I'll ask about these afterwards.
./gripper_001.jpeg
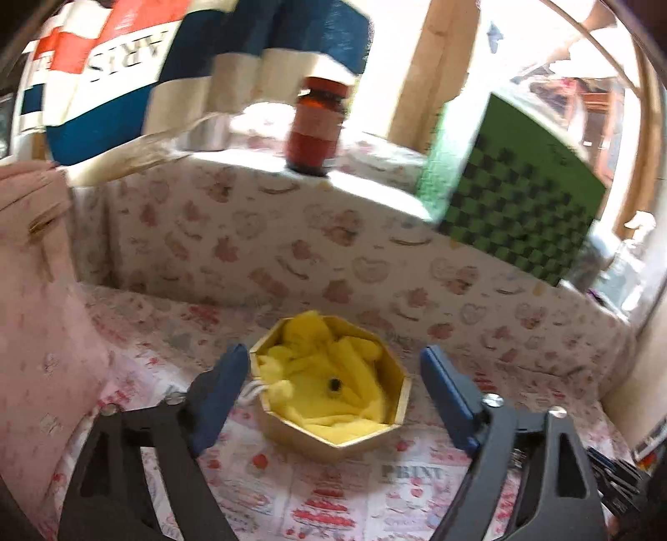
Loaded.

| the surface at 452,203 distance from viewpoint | 7.3 in |
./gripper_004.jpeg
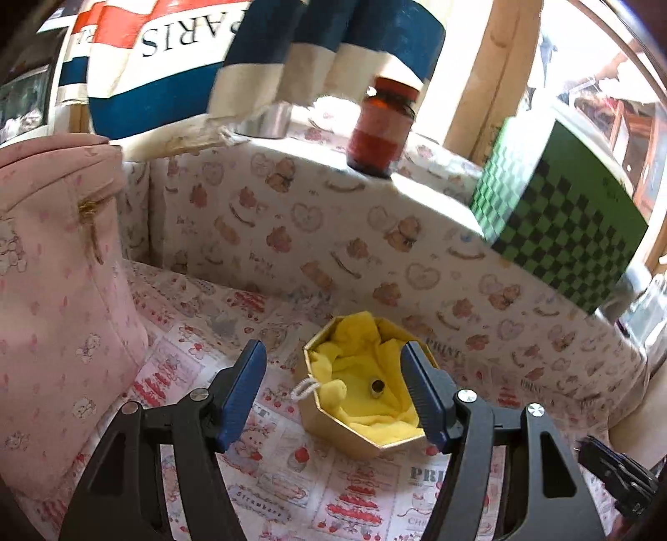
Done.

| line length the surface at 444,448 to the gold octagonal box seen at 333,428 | 4.2 in |
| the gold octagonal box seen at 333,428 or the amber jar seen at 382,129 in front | The gold octagonal box |
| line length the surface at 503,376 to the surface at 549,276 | 6.6 in |
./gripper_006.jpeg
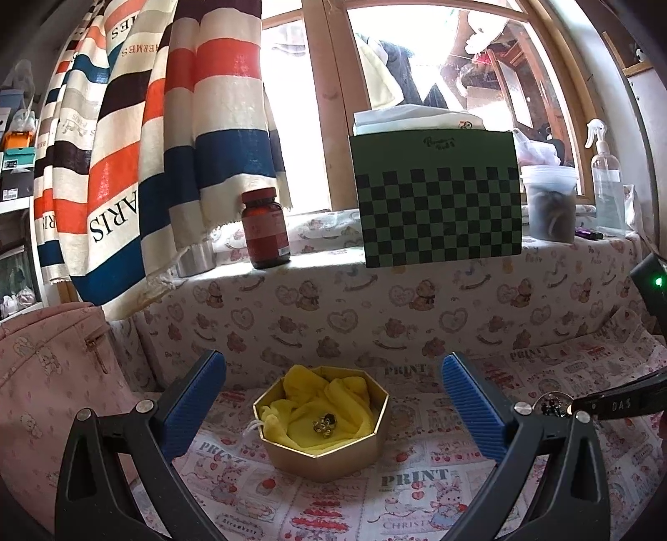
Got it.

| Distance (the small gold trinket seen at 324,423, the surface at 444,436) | 4.5 in |
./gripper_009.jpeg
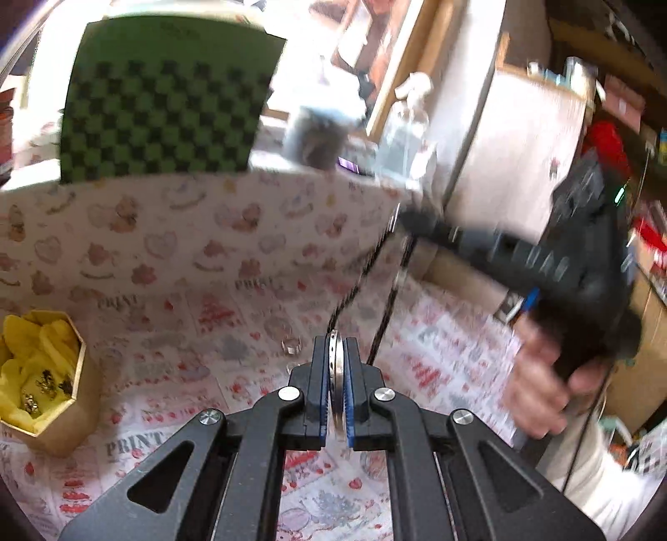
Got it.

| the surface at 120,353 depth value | 6.4 in |
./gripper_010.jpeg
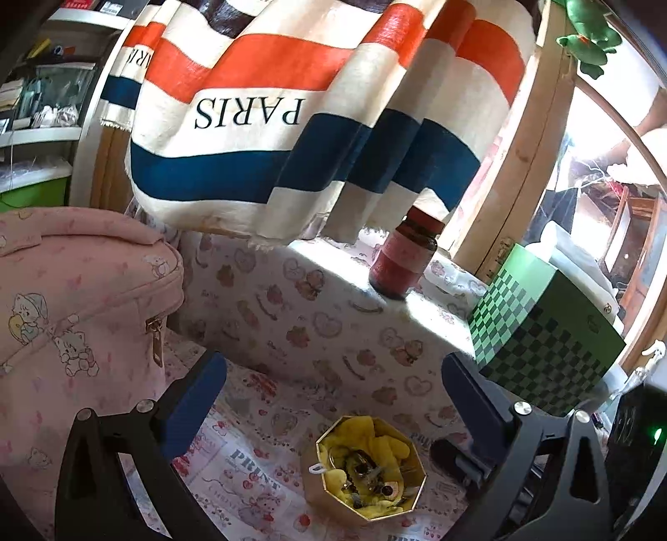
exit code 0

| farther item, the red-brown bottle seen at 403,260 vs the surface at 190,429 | The red-brown bottle seen at 403,260 |
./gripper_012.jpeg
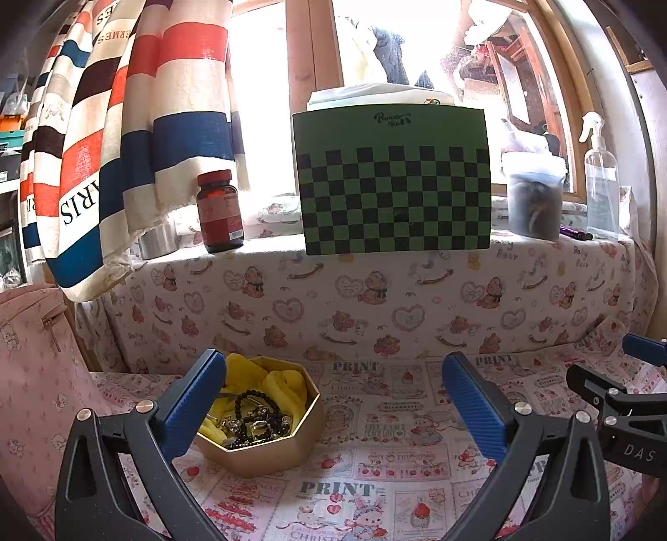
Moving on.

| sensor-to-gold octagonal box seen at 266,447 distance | 5.8 in |
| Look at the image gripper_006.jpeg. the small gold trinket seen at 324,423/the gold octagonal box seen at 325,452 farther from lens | The small gold trinket |
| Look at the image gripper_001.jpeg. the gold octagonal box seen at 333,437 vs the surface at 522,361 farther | The surface at 522,361 |
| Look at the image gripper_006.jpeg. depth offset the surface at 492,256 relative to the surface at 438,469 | 3.2 in |
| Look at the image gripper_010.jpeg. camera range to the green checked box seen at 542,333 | 7.2 in |
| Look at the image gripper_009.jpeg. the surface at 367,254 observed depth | 17.1 in |
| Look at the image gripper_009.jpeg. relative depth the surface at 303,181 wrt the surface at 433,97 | -6.3 in |
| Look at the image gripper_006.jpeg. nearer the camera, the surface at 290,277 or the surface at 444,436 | The surface at 444,436 |
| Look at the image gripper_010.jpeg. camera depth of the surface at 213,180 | 10.5 in |
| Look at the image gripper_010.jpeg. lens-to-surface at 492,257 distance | 13.8 in |
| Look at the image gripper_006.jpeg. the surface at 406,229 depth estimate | 9.2 in |
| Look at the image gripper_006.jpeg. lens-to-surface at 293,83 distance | 15.6 in |
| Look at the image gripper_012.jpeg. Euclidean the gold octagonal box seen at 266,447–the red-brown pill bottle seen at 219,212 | 10.2 in |
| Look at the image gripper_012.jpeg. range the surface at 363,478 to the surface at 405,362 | 6.4 in |
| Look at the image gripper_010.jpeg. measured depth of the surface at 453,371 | 3.6 in |
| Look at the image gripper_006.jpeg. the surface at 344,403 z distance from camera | 8.8 in |
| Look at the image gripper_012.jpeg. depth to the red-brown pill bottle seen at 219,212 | 11.1 in |
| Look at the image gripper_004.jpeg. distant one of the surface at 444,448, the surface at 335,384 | The surface at 335,384 |
